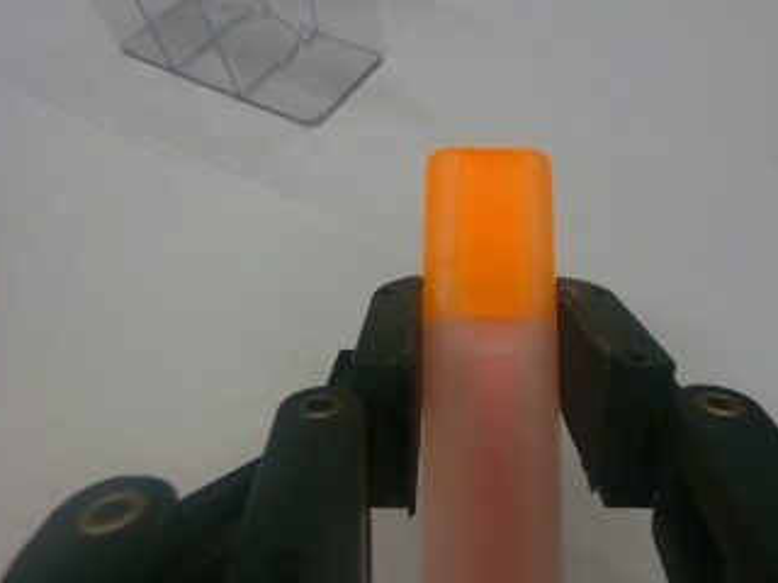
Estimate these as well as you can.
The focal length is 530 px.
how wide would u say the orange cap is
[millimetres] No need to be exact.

24 millimeters

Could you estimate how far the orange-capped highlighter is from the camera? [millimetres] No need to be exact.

88 millimeters

